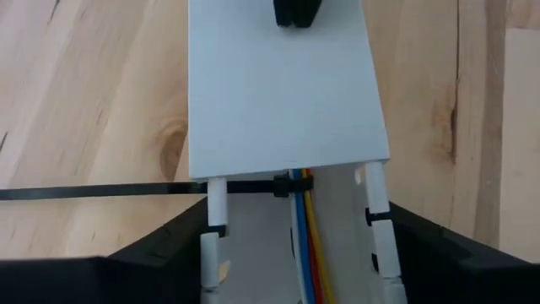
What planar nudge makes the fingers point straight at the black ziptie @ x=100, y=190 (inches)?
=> Left by 3 inches and up by 0 inches.
